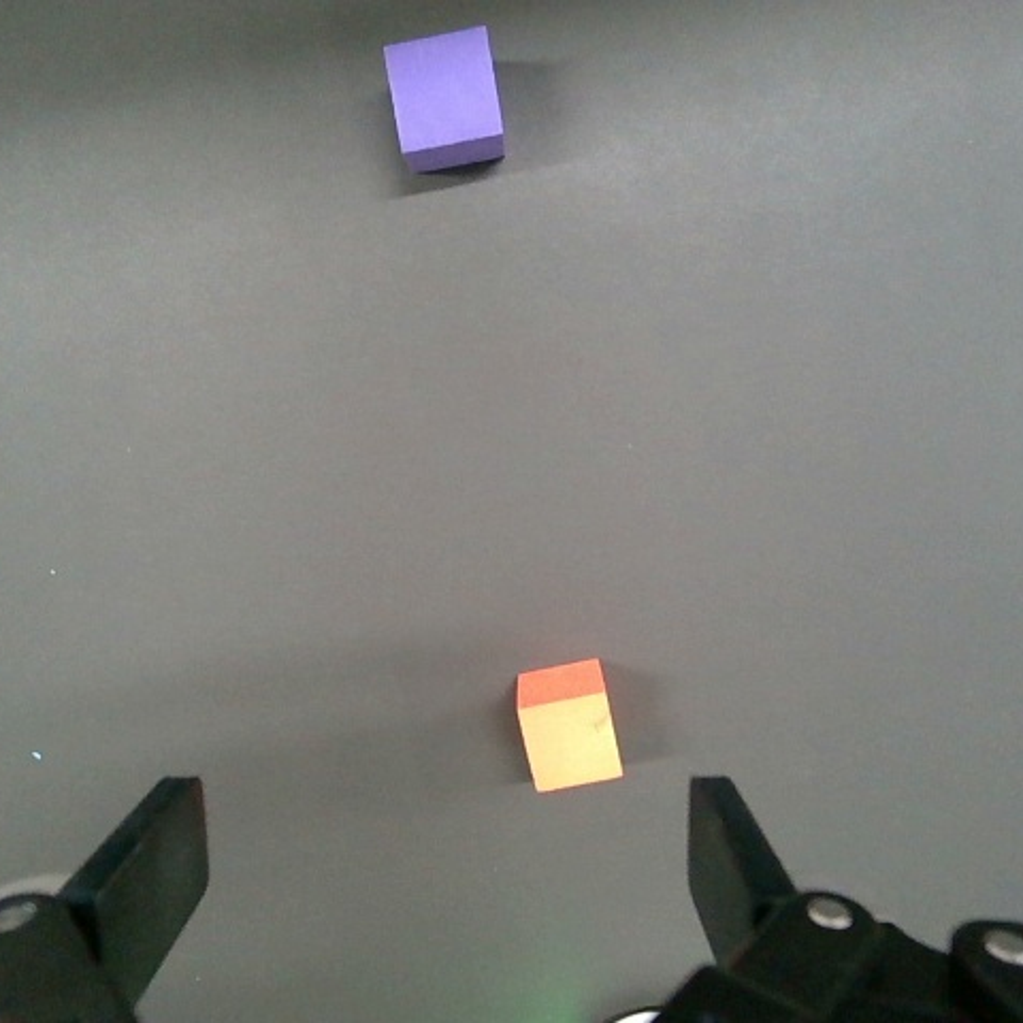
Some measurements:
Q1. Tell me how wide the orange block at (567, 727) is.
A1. Something like 6.3 cm.

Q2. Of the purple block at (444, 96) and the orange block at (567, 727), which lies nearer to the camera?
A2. It's the purple block.

